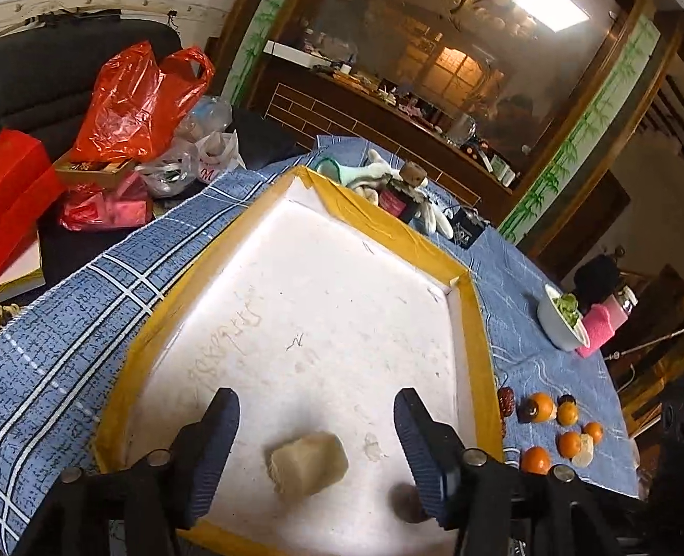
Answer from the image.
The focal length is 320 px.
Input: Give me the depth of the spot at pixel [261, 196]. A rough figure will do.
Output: ~0.24 meters
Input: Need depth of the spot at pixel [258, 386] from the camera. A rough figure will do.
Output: ~0.18 meters
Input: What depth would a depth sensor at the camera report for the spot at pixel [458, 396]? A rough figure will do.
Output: ~0.26 meters
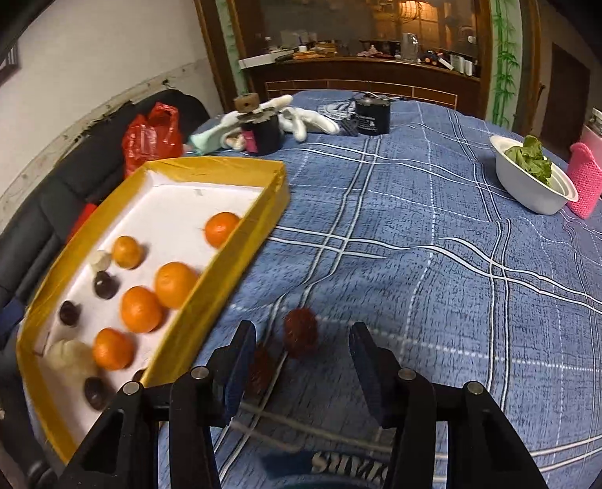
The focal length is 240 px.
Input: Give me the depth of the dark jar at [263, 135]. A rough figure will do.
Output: ~0.31 meters
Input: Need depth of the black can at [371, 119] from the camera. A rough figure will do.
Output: ~0.33 meters
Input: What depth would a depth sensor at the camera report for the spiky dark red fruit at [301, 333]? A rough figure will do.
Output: ~0.13 meters
